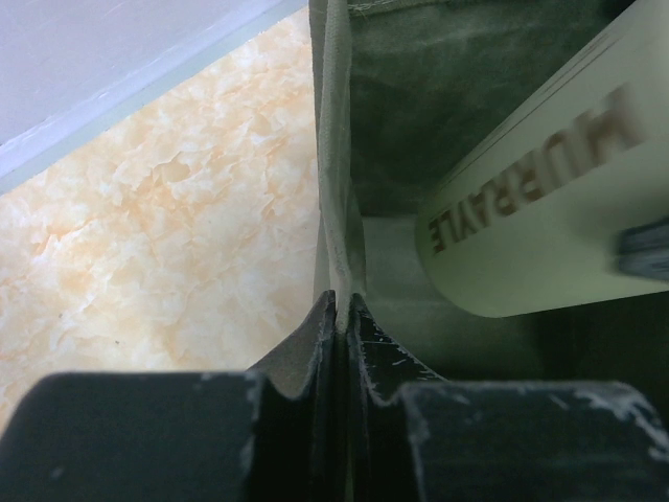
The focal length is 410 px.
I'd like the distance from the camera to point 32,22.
Approx. 32.9 centimetres.
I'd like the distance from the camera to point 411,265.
Approx. 37.7 centimetres.
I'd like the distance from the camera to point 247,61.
Approx. 43.8 centimetres.
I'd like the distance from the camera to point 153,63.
Approx. 42.9 centimetres.
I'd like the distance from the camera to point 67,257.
Approx. 38.0 centimetres.
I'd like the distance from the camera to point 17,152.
Approx. 39.8 centimetres.
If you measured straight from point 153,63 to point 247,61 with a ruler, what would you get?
Approx. 9.9 centimetres.
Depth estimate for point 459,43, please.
Approx. 17.4 centimetres.
